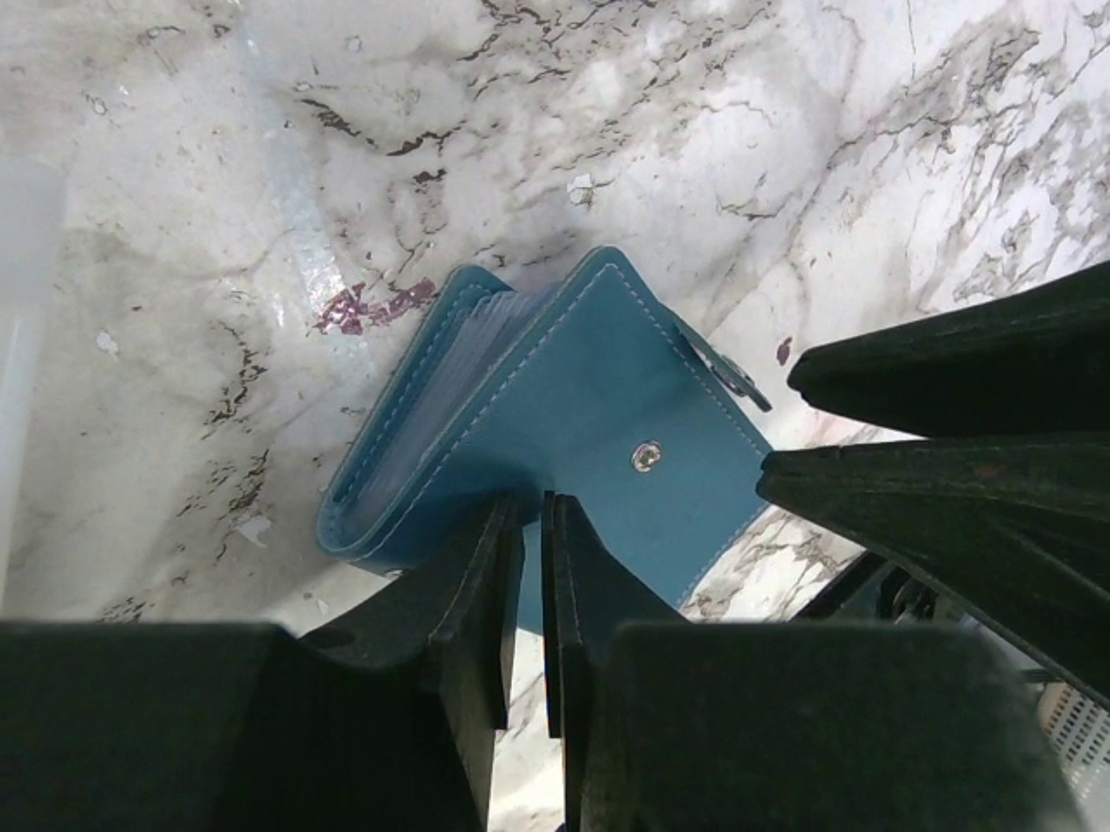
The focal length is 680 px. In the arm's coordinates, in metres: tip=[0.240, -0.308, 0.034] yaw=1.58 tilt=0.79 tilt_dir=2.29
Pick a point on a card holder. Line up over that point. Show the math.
Card holder: pixel (568, 389)
Going straight down, the gripper lands at: (524, 506)
Gap right in the image ~ 0.009 m
Gap up in the image ~ 0.026 m
Image right, in the arm's axes = (cos(yaw), sin(yaw)) = (cos(1.58), sin(1.58)) = (-0.009, 1.000)
Image up, in the arm's axes = (-sin(yaw), cos(yaw)) = (-1.000, -0.009)
Move = gap right * image right + gap up * image up = 0.009 * (-0.009, 1.000) + 0.026 * (-1.000, -0.009) = (-0.026, 0.009) m
Goal = tip + move = (0.240, -0.308) + (-0.026, 0.009) = (0.214, -0.299) m
Distance to move = sqrt((-0.026)**2 + 0.009**2) = 0.028 m
Already lined up (within 0.02 m)? 0.028 >= 0.02, so no
